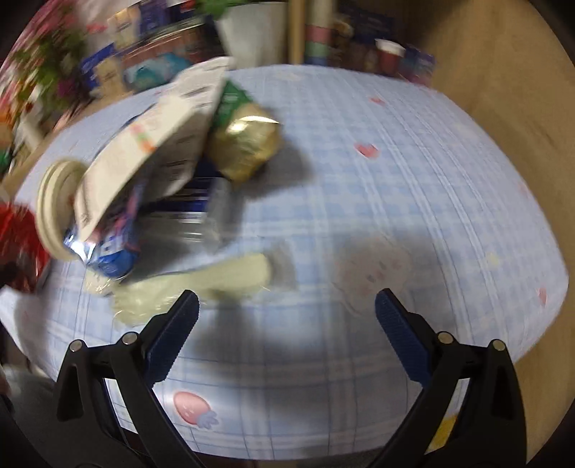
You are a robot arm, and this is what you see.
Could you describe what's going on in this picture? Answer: Two black gripper fingers reach over a rounded table covered with a pale checked cloth. A pile of shiny packets sits on the left side, with one pale packet lying closer to the gripper. Blurry odds and ends and a plant pot can be seen behind the table.
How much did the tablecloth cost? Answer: I can't tell from the photo.
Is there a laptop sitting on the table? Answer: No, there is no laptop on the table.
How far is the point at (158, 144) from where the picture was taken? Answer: 4.0 inches
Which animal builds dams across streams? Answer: The beaver.
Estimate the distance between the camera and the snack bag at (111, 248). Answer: 4.0 inches
